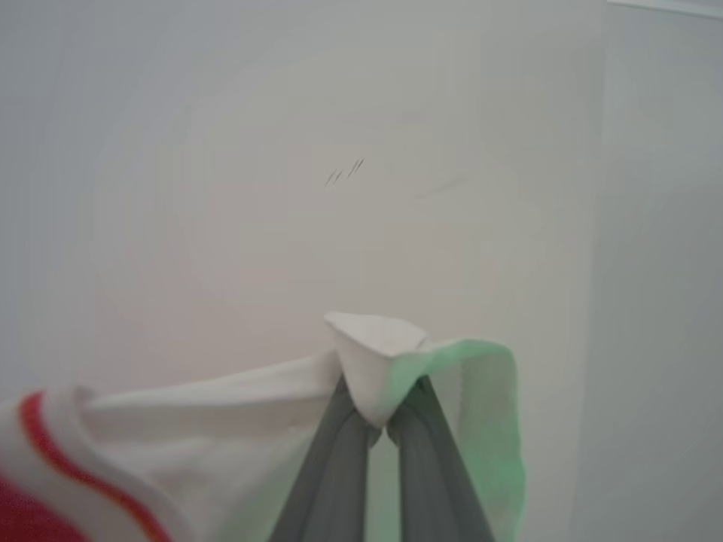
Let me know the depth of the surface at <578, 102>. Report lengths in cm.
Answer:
32.3
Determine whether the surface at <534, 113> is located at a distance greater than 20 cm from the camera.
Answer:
yes
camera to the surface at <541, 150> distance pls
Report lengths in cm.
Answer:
32.3
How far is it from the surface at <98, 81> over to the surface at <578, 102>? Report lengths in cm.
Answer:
42.6
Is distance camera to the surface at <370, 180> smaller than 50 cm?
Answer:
yes
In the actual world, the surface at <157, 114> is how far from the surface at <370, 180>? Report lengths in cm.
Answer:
19.1
